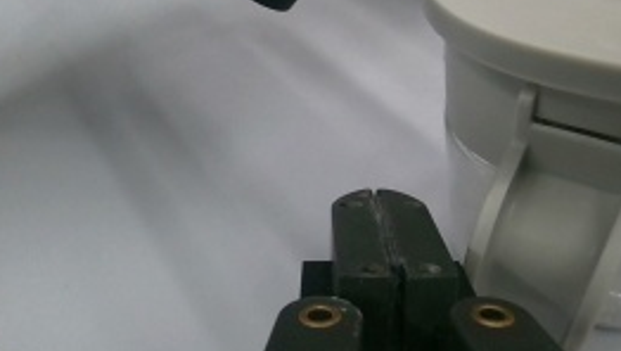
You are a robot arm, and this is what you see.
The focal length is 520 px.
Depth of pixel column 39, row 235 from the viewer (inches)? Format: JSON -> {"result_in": 9.1}
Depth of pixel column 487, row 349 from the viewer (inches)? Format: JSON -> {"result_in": 2.5}
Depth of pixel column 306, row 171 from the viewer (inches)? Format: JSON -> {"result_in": 8.3}
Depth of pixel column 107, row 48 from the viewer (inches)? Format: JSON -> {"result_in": 11.7}
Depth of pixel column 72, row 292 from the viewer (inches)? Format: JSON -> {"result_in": 8.2}
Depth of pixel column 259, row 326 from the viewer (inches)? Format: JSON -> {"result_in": 7.0}
